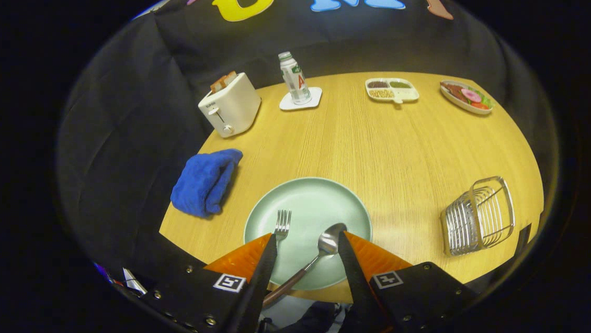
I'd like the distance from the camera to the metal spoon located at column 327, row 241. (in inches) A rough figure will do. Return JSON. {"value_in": 8}
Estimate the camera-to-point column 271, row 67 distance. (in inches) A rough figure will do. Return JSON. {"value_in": 22}
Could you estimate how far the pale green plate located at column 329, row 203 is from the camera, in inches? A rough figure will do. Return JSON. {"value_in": 10}
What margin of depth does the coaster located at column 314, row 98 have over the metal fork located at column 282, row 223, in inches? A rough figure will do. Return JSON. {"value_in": 9}
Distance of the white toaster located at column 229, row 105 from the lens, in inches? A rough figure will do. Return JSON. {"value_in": 16}
